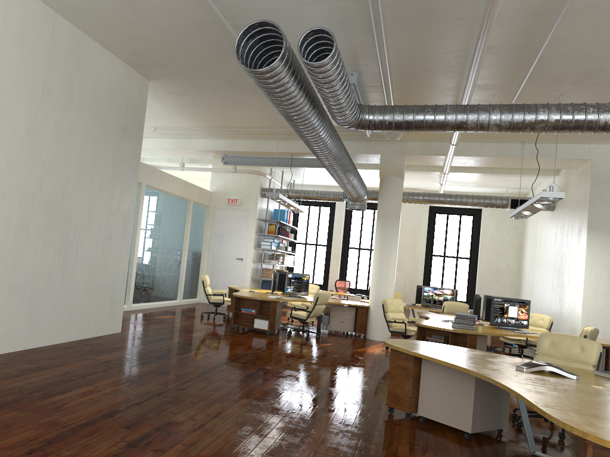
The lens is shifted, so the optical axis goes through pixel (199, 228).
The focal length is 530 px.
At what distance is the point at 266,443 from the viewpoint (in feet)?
14.1

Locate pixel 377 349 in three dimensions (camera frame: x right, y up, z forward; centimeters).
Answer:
(350, -238, 1036)

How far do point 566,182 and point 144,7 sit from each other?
10.7 m

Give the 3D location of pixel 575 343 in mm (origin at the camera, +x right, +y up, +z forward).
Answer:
(4100, -1249, 5756)

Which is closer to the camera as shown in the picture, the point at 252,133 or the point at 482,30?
the point at 482,30

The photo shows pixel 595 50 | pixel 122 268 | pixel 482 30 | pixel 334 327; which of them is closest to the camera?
pixel 482 30

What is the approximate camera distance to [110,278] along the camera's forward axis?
28.5ft

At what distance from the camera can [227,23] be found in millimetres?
6615

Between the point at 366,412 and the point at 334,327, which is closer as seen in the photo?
the point at 366,412

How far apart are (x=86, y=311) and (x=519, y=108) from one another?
6453 millimetres

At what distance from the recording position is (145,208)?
12.9m

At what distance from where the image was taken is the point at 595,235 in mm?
10164

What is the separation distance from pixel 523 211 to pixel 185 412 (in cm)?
790

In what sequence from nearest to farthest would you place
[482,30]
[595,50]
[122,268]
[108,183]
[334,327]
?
[482,30]
[595,50]
[108,183]
[122,268]
[334,327]

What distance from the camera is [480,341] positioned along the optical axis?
8.64 meters

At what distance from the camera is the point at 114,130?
8.44 m

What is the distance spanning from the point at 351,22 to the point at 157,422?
5022 millimetres

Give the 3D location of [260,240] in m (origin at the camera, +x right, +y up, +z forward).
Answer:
(1.91, -0.37, 16.67)

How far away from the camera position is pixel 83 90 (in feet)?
24.9

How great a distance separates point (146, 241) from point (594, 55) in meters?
9.38

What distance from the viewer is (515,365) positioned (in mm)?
5072

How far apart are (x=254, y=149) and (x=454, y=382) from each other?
859 cm

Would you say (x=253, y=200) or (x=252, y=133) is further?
(x=253, y=200)
